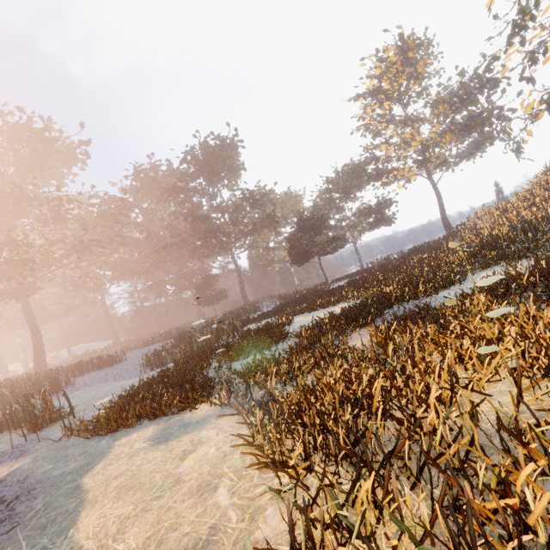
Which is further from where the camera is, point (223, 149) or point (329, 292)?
point (223, 149)

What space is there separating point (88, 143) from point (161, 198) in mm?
14713

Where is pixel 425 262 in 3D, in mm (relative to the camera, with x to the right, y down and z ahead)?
(9829, -812, 17922)

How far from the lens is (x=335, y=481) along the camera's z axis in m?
2.56

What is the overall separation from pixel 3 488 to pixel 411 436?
7.25m

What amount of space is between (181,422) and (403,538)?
15.4 ft

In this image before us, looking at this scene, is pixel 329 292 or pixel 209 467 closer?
pixel 209 467

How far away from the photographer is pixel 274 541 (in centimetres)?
215

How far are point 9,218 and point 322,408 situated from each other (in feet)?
126

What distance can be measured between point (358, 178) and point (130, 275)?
162 ft

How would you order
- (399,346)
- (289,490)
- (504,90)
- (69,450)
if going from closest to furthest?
(289,490), (399,346), (69,450), (504,90)

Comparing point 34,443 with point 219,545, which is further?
point 34,443

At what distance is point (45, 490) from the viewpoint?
14.5 ft

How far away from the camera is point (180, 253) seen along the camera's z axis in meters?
57.8

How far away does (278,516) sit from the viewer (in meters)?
2.39

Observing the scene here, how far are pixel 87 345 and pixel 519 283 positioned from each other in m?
94.6

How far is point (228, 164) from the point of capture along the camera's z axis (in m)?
40.5

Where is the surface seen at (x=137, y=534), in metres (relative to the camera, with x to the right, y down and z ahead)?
(-1.37, 2.59, 2.74)

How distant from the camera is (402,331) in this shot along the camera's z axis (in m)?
5.71

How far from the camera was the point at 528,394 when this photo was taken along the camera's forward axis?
2.73 metres

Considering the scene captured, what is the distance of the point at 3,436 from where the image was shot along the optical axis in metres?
9.95

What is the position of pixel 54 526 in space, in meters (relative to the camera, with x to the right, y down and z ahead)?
(-2.70, 3.08, 3.37)

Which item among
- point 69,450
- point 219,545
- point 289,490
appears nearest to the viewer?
point 219,545
